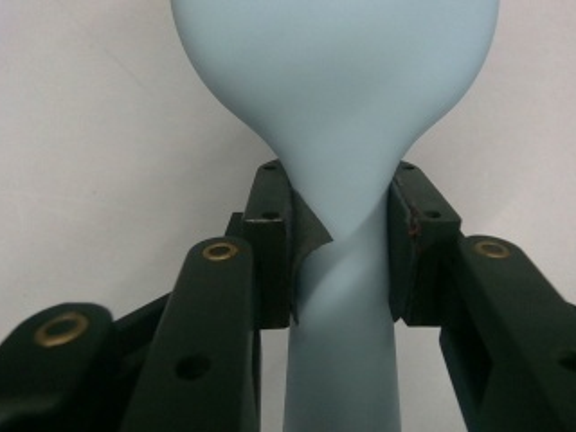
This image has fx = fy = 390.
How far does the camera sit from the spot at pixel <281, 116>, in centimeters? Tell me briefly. I'd say 7.8 cm.
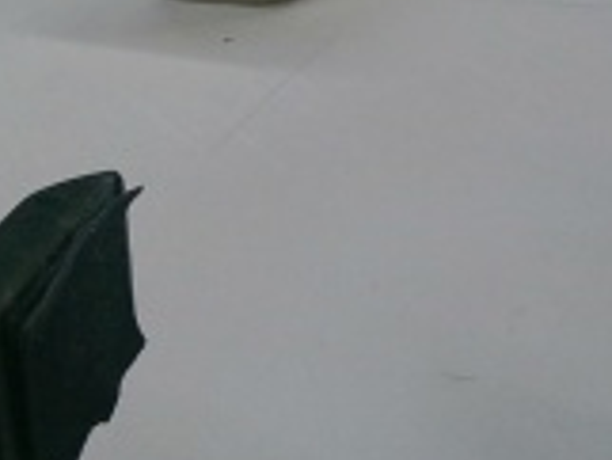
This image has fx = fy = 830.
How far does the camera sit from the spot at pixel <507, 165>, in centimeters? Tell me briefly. I'd say 24.3 cm.
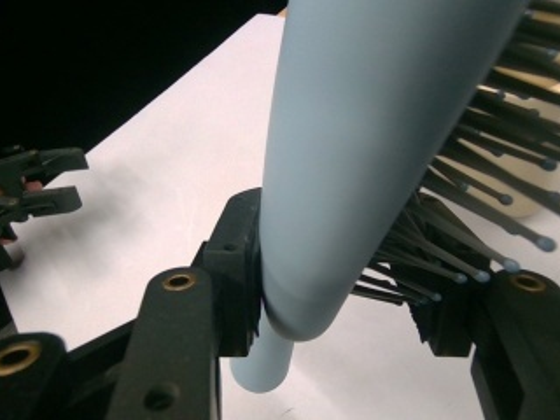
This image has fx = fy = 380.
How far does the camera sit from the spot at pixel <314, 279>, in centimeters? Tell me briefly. I'd say 7.3 cm.
